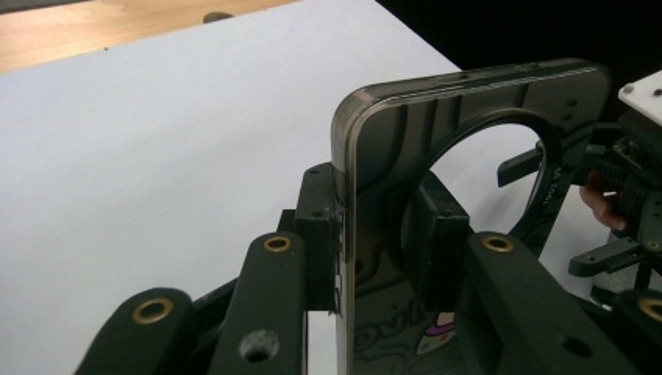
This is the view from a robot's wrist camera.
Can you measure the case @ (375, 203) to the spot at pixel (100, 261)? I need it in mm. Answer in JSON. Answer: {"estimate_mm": 226}
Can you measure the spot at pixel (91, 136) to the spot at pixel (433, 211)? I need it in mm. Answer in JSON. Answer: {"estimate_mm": 296}
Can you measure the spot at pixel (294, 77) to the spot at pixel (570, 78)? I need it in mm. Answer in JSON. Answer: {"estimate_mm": 339}
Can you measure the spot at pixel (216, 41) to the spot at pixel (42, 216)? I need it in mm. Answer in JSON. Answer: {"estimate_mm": 244}
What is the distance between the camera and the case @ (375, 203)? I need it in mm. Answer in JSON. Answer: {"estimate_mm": 78}
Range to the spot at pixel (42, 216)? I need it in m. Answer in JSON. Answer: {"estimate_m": 0.229}
